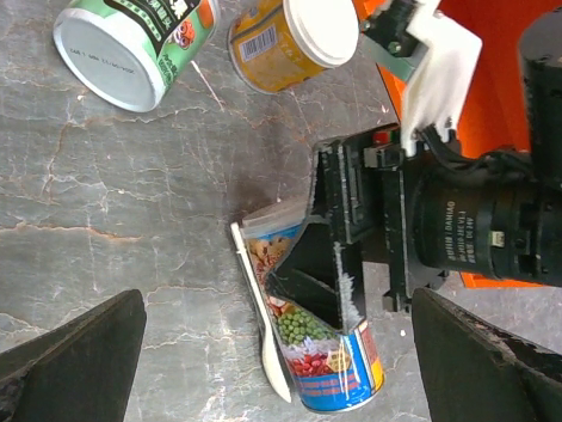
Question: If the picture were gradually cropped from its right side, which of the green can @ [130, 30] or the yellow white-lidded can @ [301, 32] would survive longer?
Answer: the green can

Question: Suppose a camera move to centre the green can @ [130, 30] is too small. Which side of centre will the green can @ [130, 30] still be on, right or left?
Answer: left

